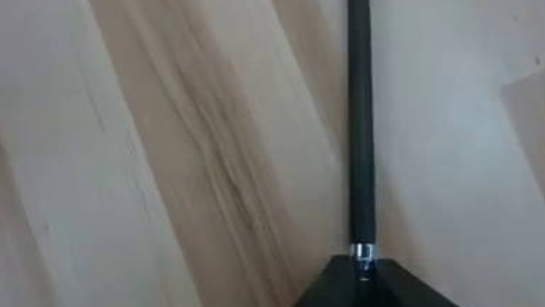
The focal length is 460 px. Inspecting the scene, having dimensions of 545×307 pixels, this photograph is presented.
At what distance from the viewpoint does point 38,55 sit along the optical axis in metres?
0.104

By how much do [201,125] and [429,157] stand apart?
0.048m

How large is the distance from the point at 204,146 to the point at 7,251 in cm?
4.6

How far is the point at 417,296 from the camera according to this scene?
79mm

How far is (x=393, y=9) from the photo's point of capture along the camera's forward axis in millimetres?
100

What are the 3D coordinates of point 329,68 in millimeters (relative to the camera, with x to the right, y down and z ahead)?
(12, -18, 99)

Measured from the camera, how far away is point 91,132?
0.331 feet

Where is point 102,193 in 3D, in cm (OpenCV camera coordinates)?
(-3.5, 0.8, 9.9)

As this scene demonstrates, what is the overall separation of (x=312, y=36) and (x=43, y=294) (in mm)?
78

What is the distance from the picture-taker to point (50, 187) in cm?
10.0

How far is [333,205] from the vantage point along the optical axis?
0.094 metres

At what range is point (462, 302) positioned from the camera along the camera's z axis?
0.294ft

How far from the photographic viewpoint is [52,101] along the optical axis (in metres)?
0.102

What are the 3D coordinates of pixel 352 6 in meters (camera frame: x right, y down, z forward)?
(0.017, -0.031, 0.100)

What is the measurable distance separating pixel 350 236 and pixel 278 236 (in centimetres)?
1.5

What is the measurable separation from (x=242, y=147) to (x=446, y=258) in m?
0.048

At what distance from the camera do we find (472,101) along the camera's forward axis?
9.5 centimetres
